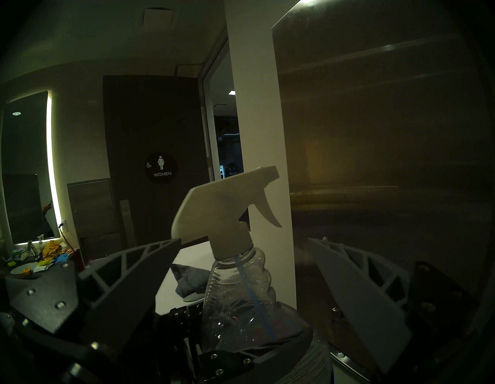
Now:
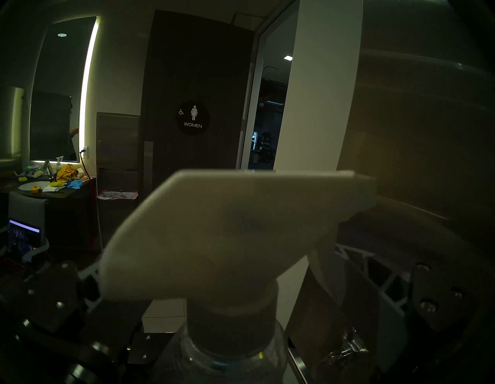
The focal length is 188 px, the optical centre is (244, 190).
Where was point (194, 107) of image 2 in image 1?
[160, 157]
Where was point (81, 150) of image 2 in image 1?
[59, 224]
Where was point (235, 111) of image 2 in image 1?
[198, 152]
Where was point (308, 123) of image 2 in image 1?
[262, 147]
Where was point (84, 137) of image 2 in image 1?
[60, 211]
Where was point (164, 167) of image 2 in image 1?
[144, 221]
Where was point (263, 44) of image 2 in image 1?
[207, 87]
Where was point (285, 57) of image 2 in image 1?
[230, 93]
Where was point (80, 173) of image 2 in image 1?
[64, 247]
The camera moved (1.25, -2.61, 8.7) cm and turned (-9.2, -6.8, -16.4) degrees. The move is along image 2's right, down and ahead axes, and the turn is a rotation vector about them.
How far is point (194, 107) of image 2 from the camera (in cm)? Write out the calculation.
In image 1: (160, 157)
Lens distortion: small
With the camera's turn undone = (160, 157) rotated by (9.2, 6.8, 16.4) degrees = (199, 107)
Shift in x = 199 − 194 = 5 px, too small to triangulate
Depth ≈ 160.3 cm
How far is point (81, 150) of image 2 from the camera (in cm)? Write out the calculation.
In image 1: (59, 224)
Lens distortion: too large to triangulate
Depth ≈ 156.5 cm
